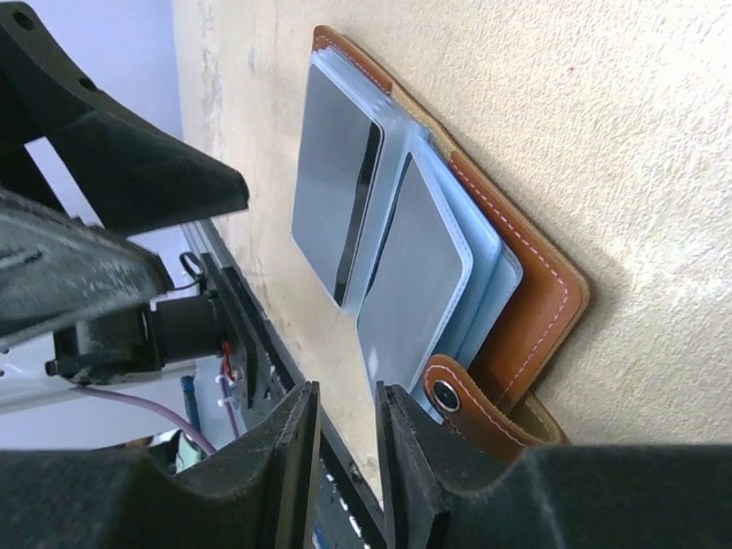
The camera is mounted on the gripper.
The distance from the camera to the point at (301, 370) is 0.328 m.
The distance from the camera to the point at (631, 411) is 0.110 m.
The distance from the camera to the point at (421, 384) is 0.147 m.
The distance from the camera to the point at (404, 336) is 0.157 m.
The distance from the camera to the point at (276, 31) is 0.272 m.
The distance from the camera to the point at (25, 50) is 0.186 m.
